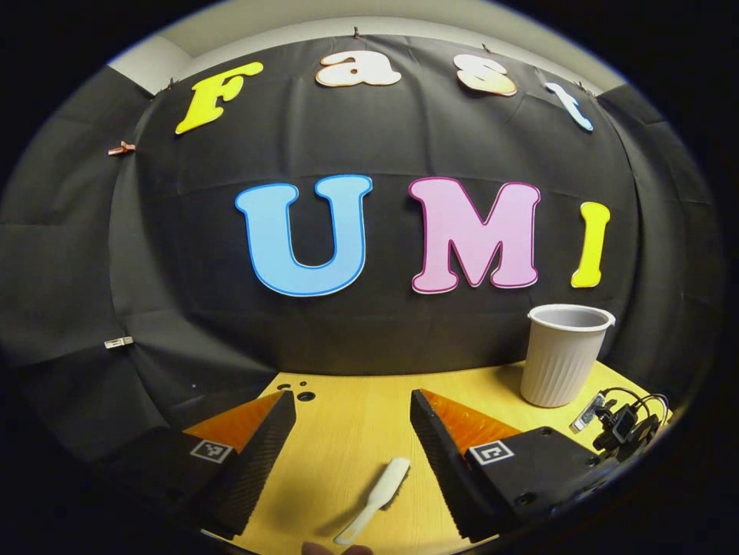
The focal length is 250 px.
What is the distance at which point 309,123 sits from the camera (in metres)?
0.45

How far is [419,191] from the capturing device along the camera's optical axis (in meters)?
0.49

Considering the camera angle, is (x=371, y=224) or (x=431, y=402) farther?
(x=371, y=224)

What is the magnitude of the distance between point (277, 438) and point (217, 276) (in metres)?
0.55

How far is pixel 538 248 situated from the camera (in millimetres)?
514

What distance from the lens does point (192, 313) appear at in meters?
0.54

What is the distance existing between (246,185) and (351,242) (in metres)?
0.28

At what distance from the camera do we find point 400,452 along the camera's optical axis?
13.81 inches

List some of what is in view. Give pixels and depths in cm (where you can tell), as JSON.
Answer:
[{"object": "broom", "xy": [375, 497]}, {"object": "garbage bin", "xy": [562, 354]}, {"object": "desktop", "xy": [350, 416], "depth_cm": 47.3}]

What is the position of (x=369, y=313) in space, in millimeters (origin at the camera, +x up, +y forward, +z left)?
(-93, 560, -1)

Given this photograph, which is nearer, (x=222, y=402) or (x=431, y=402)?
(x=431, y=402)

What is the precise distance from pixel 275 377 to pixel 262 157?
0.66 m

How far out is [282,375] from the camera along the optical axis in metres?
0.65

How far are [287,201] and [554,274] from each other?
2.275 feet

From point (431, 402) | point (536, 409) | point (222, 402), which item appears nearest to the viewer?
point (431, 402)

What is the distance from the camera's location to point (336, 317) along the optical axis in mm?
564

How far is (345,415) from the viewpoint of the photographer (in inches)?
18.70

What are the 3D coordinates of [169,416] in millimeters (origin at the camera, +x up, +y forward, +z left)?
(-477, 436, 590)
